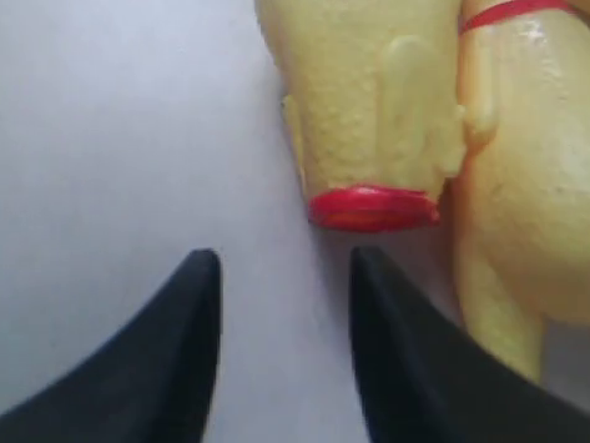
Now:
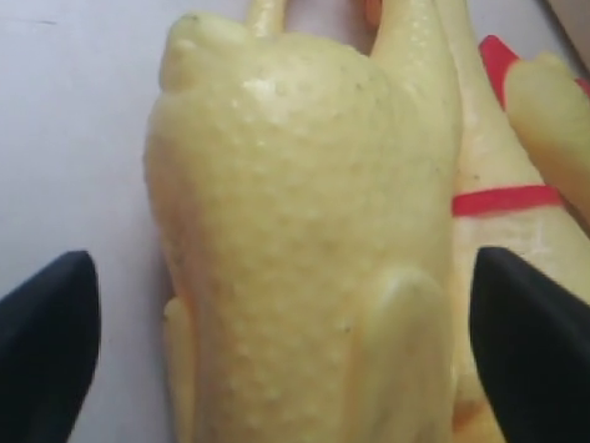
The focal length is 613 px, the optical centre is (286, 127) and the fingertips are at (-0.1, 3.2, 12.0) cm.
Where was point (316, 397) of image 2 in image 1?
[359, 109]
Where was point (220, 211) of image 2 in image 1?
[290, 15]
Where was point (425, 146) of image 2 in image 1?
out of view
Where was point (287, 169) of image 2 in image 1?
out of view
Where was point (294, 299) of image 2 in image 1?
[339, 57]
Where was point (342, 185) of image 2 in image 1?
out of view
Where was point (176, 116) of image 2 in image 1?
out of view
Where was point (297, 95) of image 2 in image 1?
out of view
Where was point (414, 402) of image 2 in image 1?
[422, 113]
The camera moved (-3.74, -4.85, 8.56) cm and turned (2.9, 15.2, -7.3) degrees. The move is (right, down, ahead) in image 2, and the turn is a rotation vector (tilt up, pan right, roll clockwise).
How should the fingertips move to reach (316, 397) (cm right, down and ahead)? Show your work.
In image 1: (359, 109)
Lens distortion: small
With the camera's turn undone = (359, 109) rotated by (-2.9, -15.2, 7.3) degrees = (196, 139)
Disparity in y = 139 − 397 = -258 px
Pixels from centre = 139 − 127 = 12 px
Depth = (focal length × move down − pixels from centre × move ahead) ÷ disparity = (613 × (-4.85) − 12 × 8.56) ÷ (-258) = (-2973.05 − 102.72) ÷ (-258) = -3075.77 ÷ (-258) = 11.9 cm
Right of the camera = (x − centre x) × depth ÷ focal length = (316 − 286) × 11.9 ÷ 613 = 0.6 cm
Down from the camera = (y − centre y) × depth ÷ focal length = (397 − 127) × 11.9 ÷ 613 = 5.2 cm
From the fingertips = (right, down, depth) − fingertips = (0.6, 5.2, 11.9) − (-0.1, 3.2, 12.0) = (0.7, 2.0, -0.1) cm
Between the fingers? no
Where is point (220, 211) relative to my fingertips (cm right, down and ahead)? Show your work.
In image 1: (290, 15)
Lens distortion: small
With the camera's turn undone = (290, 15) rotated by (-2.9, -15.2, 7.3) degrees = (138, 35)
Disparity in y = 35 − 211 = -176 px
Pixels from centre = 35 − 127 = -92 px
Depth = (focal length × move down − pixels from centre × move ahead) ÷ disparity = (613 × (-4.85) − (-92) × 8.56) ÷ (-176) = (-2973.05 − (-787.52)) ÷ (-176) = -2185.53 ÷ (-176) = 12.4 cm
Right of the camera = (x − centre x) × depth ÷ focal length = (220 − 286) × 12.4 ÷ 613 = -1.3 cm
Down from the camera = (y − centre y) × depth ÷ focal length = (211 − 127) × 12.4 ÷ 613 = 1.7 cm
From the fingertips = (right, down, depth) − fingertips = (-1.3, 1.7, 12.4) − (-0.1, 3.2, 12.0) = (-1.2, -1.5, 0.4) cm
Between the fingers? maybe
